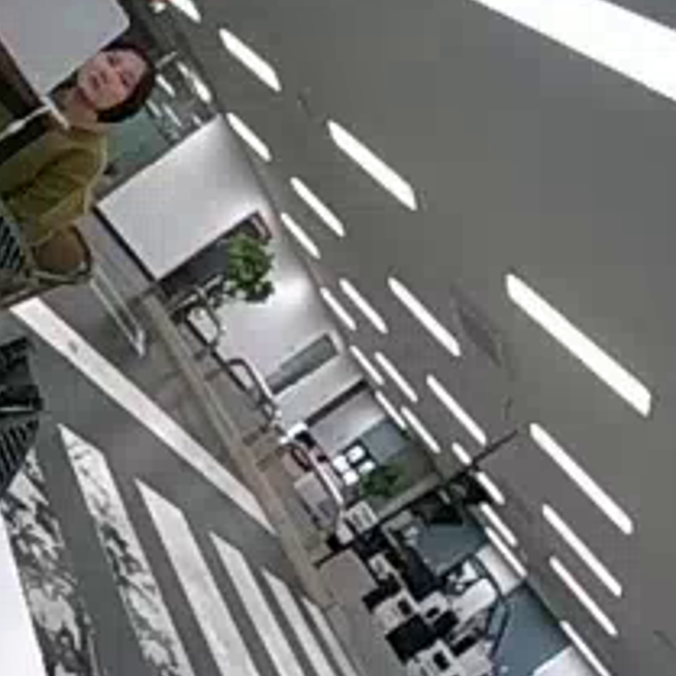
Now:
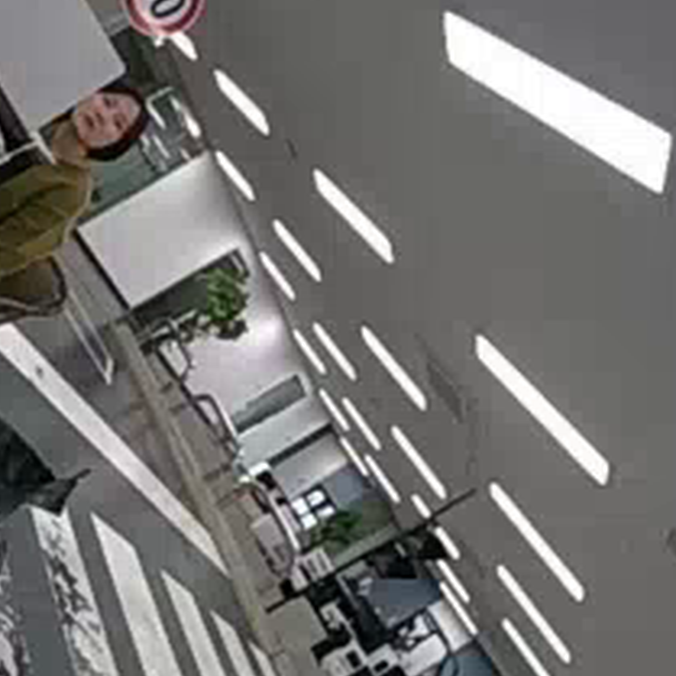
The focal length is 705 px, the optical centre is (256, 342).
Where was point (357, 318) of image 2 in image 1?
[384, 270]
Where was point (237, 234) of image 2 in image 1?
[257, 196]
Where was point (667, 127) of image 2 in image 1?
out of view
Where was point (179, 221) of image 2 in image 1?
[197, 188]
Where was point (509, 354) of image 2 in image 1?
[541, 290]
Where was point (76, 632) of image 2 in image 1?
[131, 593]
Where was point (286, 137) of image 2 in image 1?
[298, 92]
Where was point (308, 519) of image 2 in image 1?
[350, 474]
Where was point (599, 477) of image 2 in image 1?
[642, 407]
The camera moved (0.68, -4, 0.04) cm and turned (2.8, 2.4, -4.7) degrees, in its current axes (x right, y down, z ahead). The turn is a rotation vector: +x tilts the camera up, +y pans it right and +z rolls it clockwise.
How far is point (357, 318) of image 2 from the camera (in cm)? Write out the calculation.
Match in image 1: (384, 270)
Lens distortion: small
With the camera's turn undone = (384, 270) rotated by (-2.8, -2.4, 4.7) degrees = (357, 314)
Disparity in y = 314 - 318 = -4 px, too small to triangulate
Estimated depth ~ 773.5 cm
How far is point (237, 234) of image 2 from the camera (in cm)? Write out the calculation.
Match in image 1: (257, 196)
Lens distortion: small
With the camera's turn undone = (257, 196) rotated by (-2.8, -2.4, 4.7) degrees = (238, 231)
Disparity in y = 231 - 234 = -3 px, too small to triangulate
Estimated depth ~ 806.8 cm
